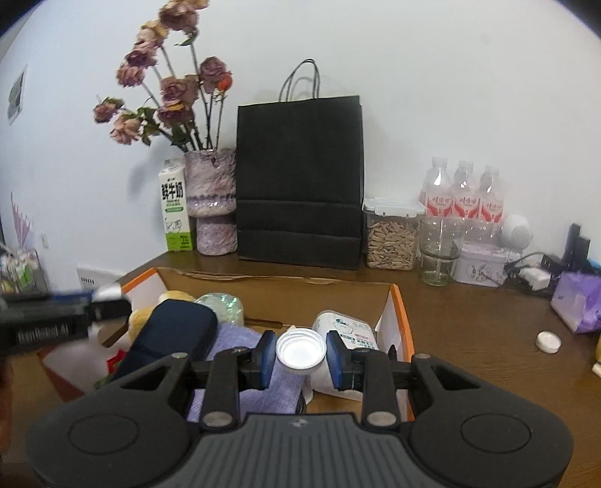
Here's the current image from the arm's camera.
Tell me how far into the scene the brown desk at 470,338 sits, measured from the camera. About 313 mm
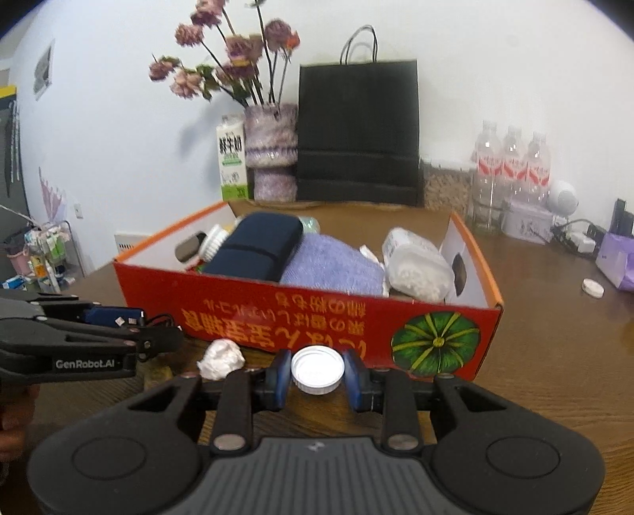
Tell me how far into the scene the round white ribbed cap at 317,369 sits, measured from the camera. About 132 mm
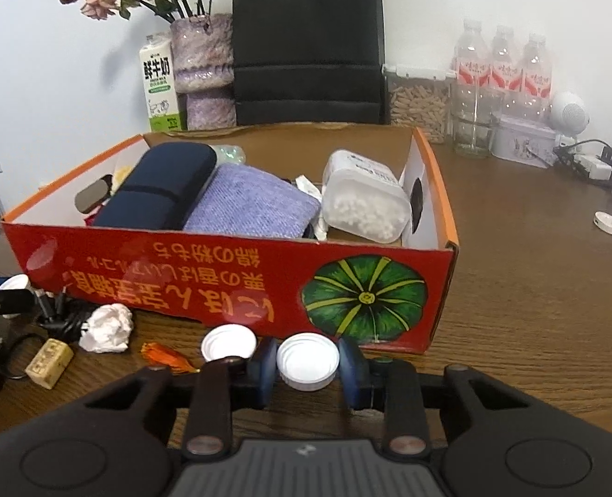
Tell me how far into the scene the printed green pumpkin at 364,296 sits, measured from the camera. About 158 mm
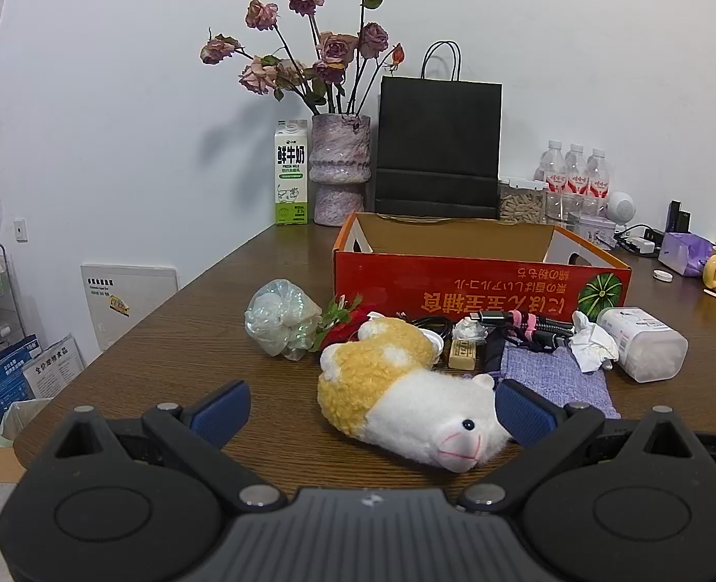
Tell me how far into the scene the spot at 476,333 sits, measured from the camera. About 337 mm
